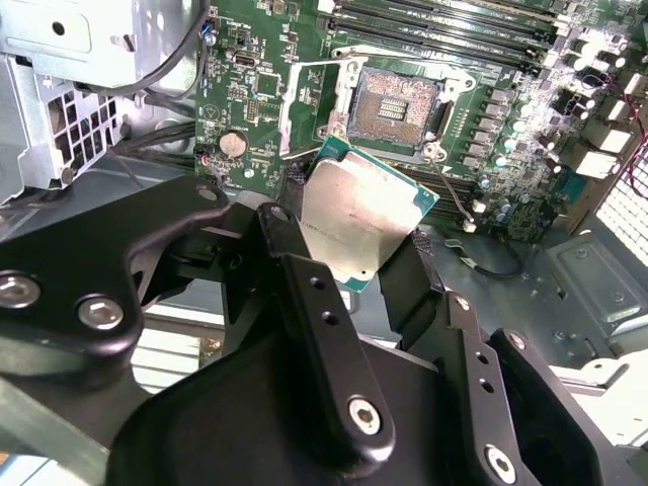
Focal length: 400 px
greater camera distance (the spot at (171, 344), the cpu cover at pixel (305, 101)) - the spot at (171, 344)
the spot at (361, 199) range from camera - 14.5 centimetres
estimated depth of the spot at (492, 236) - 35.4 centimetres
measured distance the cpu cover at pixel (305, 101) to the spot at (361, 199) - 17.4 centimetres
depth order the spot at (224, 255) vs the spot at (317, 116) - farther - the spot at (317, 116)
